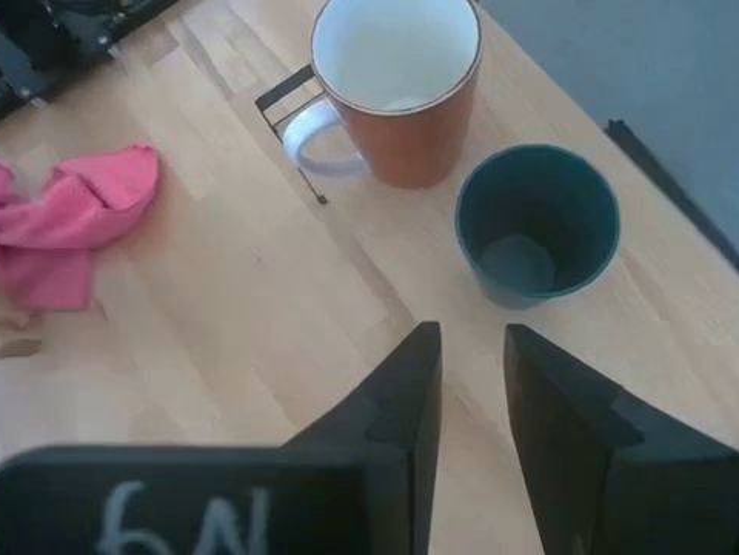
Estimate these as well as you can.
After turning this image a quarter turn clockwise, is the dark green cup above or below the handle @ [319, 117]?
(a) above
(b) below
(b)

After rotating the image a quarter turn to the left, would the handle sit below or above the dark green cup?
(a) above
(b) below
(b)

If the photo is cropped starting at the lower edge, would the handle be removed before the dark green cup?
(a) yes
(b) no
(b)

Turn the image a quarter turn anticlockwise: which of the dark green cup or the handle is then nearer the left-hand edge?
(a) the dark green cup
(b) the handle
(b)

